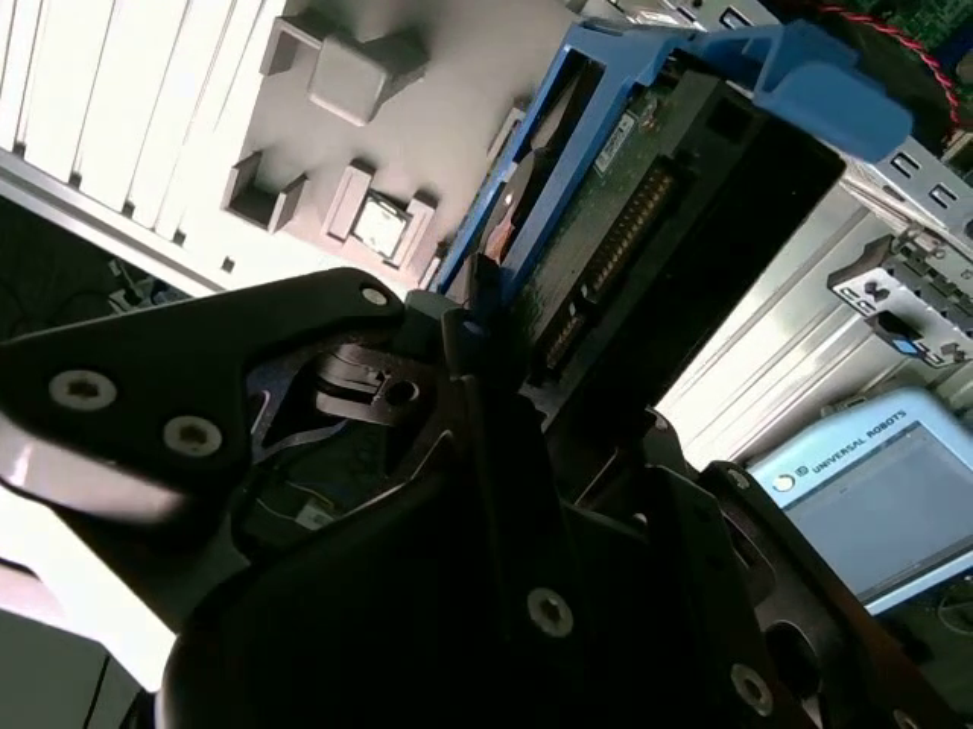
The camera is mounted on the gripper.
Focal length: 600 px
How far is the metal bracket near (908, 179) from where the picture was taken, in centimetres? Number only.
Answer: 23.2
